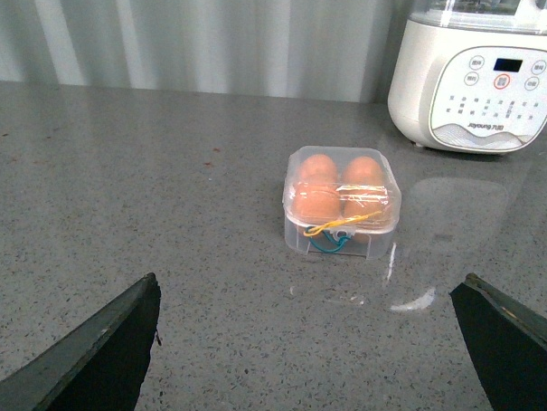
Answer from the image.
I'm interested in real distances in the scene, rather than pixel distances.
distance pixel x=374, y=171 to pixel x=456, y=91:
230mm
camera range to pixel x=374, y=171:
327mm
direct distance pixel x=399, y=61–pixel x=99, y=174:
462mm
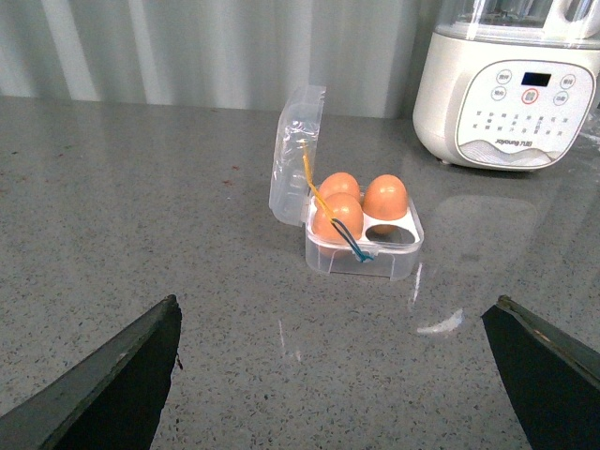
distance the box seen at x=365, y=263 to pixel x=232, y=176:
240mm
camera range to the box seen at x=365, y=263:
313mm
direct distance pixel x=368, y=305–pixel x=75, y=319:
218mm
